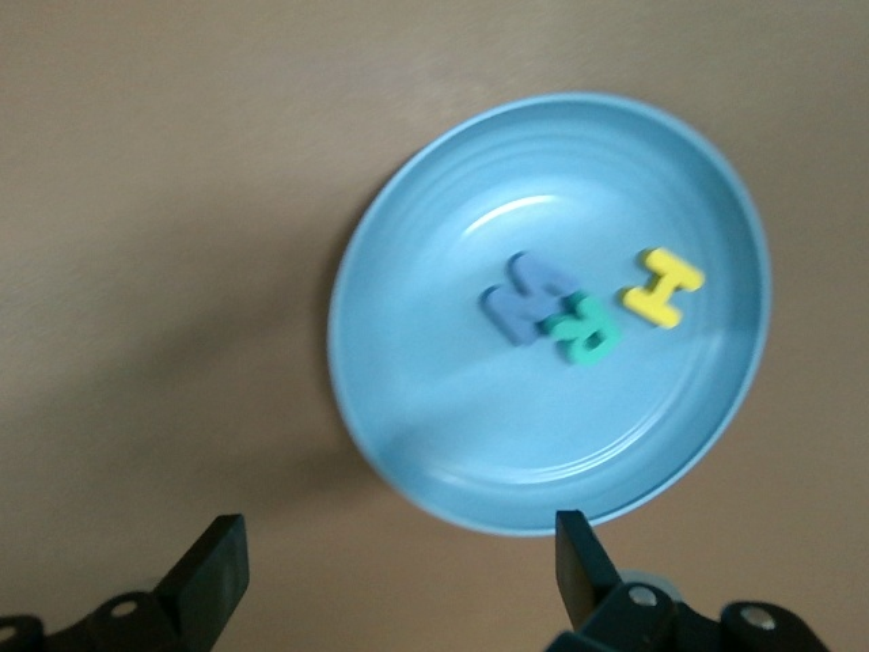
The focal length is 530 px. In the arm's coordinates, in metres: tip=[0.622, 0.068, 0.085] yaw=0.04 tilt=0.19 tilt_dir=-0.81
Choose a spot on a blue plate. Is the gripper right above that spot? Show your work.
Blue plate: pixel (496, 433)
Going straight down, the gripper lands at: (390, 418)
Offset right in the image: about 0.051 m
Offset up in the image: about -0.016 m
Image right, in the arm's axes = (cos(yaw), sin(yaw)) = (cos(0.04), sin(0.04)) = (0.999, 0.040)
Image up, in the arm's axes = (-sin(yaw), cos(yaw)) = (-0.040, 0.999)
Move = offset right * image right + offset up * image up = 0.051 * (0.999, 0.040) + (-0.016) * (-0.040, 0.999) = (0.052, -0.014) m
Target = tip + move = (0.622, 0.068) + (0.052, -0.014) = (0.674, 0.054) m
Distance to move = sqrt(0.052^2 + (-0.014)^2) = 0.054 m
Lined up (within 0.02 m)? 0.054 >= 0.02, so no
